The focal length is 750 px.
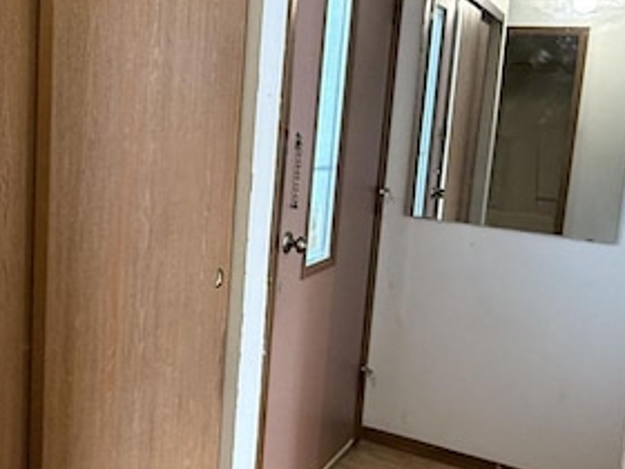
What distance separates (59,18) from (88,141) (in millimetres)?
231

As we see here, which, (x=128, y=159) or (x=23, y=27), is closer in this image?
(x=23, y=27)

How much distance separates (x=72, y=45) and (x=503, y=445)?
2.29 metres

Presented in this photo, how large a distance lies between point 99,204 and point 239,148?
1.84 ft

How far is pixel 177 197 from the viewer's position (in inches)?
65.8

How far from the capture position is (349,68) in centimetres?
245

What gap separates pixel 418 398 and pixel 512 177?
0.93 meters

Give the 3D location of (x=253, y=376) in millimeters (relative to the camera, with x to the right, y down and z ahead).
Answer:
(-175, 398, 2141)

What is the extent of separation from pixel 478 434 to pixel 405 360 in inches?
14.7

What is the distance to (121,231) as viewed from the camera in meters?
1.50

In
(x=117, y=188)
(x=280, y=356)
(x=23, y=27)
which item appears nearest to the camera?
(x=23, y=27)

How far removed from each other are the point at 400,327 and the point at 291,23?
144cm

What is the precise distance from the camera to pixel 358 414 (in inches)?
121

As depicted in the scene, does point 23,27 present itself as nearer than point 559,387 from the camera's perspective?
Yes

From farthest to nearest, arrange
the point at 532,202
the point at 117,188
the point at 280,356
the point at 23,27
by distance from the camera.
the point at 532,202
the point at 280,356
the point at 117,188
the point at 23,27

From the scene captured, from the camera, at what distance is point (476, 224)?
2837 mm

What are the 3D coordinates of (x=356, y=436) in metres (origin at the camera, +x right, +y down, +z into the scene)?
(0.16, 0.81, 3.12)

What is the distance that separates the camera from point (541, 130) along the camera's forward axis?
106 inches

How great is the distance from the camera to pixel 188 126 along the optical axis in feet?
5.46

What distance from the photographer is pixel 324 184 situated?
248cm

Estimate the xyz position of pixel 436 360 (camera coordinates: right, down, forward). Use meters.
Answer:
(0.46, 0.48, 2.99)

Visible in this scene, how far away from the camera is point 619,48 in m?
2.56

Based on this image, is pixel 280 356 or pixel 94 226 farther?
pixel 280 356
